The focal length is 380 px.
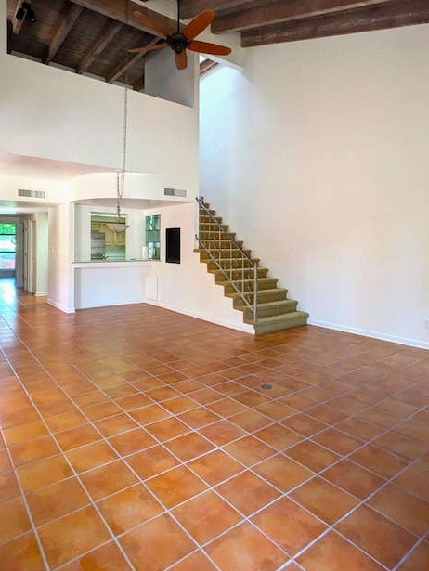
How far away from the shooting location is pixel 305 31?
6081 mm

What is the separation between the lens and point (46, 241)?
9.48m

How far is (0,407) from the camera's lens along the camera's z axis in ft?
11.7

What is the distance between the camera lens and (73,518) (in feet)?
7.35

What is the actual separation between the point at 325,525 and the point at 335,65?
6450 mm

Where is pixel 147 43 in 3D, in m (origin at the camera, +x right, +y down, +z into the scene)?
(-1.34, -4.82, 6.98)

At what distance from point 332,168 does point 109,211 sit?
488 centimetres

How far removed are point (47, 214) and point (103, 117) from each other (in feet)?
15.4

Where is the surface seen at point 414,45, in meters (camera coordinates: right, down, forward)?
(2.87, -3.44, 5.12)

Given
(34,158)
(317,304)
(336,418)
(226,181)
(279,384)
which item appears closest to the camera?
(336,418)

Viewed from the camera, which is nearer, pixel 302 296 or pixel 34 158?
pixel 34 158

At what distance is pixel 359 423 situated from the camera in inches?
135

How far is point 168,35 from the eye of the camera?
410 cm

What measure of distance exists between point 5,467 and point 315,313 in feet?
17.4

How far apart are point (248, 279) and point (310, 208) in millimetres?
1719

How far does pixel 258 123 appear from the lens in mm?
7438

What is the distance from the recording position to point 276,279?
24.1 feet

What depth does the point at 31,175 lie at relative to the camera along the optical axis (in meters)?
6.79

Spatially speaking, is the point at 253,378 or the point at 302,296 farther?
the point at 302,296

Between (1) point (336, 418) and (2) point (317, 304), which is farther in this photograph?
(2) point (317, 304)

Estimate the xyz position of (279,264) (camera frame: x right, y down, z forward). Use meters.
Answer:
(1.24, -0.44, 7.34)

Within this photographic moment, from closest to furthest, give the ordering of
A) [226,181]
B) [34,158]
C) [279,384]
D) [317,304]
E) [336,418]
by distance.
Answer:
[336,418] < [279,384] < [34,158] < [317,304] < [226,181]

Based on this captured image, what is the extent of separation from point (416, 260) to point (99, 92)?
5.27 metres
